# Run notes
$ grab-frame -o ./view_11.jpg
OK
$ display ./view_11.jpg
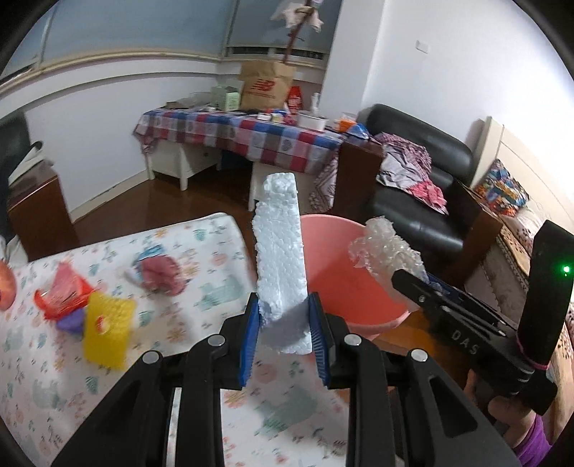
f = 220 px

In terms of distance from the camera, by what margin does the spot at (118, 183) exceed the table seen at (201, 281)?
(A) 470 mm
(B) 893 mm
B
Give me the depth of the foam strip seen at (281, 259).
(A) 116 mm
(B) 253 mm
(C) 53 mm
A
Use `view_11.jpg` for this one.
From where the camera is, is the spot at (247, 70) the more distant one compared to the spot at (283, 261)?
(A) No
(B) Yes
B
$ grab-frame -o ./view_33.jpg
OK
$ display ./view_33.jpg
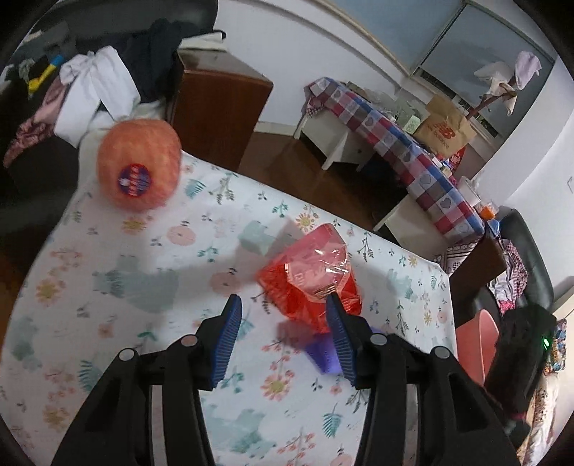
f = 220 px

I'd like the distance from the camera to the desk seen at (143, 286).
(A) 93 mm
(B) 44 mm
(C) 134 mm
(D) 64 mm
C
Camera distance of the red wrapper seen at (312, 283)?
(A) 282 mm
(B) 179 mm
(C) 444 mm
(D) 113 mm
B
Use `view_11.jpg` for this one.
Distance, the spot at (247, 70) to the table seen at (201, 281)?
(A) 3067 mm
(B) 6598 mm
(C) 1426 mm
C
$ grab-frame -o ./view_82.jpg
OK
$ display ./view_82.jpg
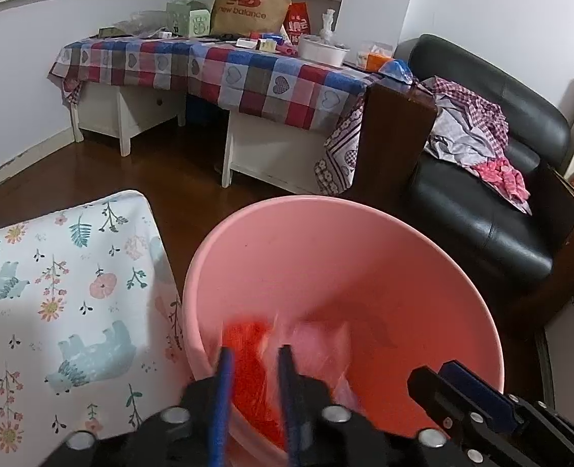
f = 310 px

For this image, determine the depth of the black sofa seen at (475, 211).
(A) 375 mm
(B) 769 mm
B
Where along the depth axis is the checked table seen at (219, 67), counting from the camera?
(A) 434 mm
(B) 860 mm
B
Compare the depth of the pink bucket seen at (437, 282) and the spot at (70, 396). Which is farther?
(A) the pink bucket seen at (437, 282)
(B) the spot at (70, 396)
A
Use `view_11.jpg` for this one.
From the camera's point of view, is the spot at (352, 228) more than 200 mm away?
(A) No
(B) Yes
B
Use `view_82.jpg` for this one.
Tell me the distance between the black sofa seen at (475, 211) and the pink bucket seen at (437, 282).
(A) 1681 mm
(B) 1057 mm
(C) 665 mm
C
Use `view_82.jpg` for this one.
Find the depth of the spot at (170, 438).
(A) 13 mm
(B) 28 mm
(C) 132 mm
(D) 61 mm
D
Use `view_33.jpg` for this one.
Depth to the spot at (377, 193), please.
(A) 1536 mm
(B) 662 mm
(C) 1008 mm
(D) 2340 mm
A
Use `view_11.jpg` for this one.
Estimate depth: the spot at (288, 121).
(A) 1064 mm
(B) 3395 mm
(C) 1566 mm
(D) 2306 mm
A
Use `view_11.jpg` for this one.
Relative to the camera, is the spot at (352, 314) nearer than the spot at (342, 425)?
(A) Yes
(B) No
B
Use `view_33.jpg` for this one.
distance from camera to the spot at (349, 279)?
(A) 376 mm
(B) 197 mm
B
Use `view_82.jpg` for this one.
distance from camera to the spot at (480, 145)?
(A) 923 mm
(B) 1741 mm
A
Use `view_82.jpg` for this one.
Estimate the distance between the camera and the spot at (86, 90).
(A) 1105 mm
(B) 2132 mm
A
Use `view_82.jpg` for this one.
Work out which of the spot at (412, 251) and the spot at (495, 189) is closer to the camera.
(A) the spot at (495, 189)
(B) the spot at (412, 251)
B
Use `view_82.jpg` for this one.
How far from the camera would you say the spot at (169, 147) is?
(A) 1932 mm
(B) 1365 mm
B
